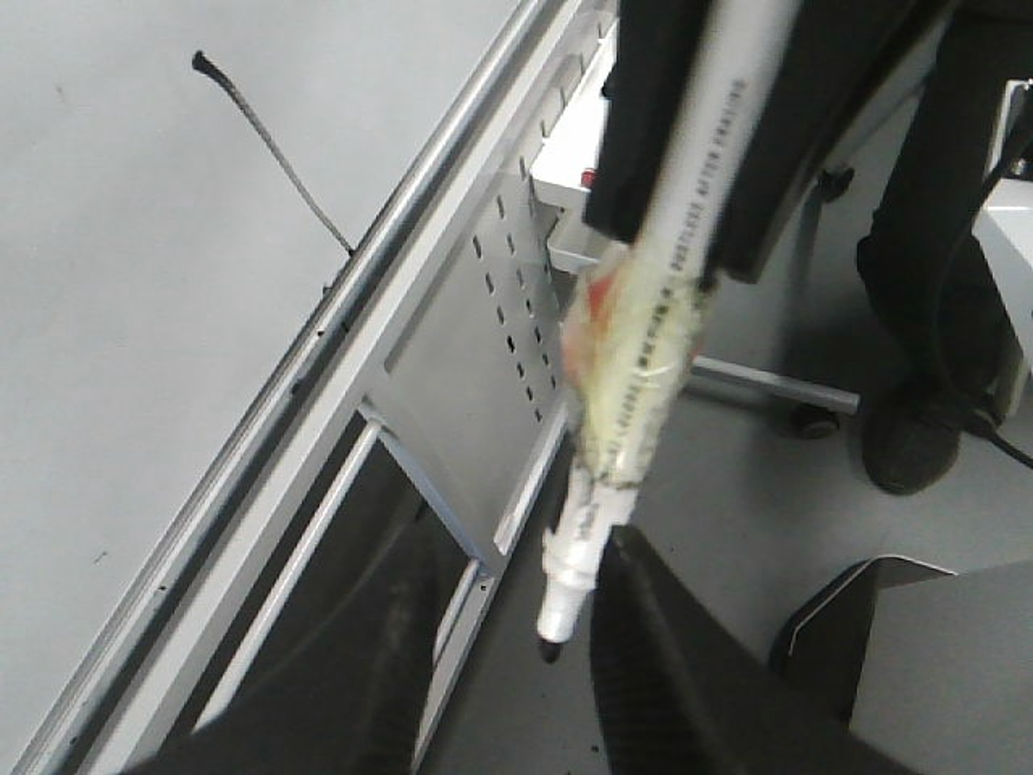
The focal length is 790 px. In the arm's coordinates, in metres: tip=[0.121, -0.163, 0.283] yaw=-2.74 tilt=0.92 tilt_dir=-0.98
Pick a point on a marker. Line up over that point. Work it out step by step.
Marker: pixel (646, 323)
Going straight down, the gripper lands at: (566, 651)
Error right in the image ≈ 0.023 m
Error up in the image ≈ 0.015 m
Image right, in the arm's axes = (cos(yaw), sin(yaw)) = (cos(-2.74), sin(-2.74)) = (-0.920, -0.391)
Image up, in the arm's axes = (-sin(yaw), cos(yaw)) = (0.391, -0.920)
Move = error right × image right + error up × image up = 0.023 × (-0.920, -0.391) + 0.015 × (0.391, -0.920) = (-0.015, -0.023) m
New position = tip + move = (0.121, -0.163) + (-0.015, -0.023) = (0.106, -0.186) m
Length of the move = √((-0.015)² + (-0.023)²) = 0.027 m
Already lined up (within 0.02 m)? 0.027 ≥ 0.02, so no
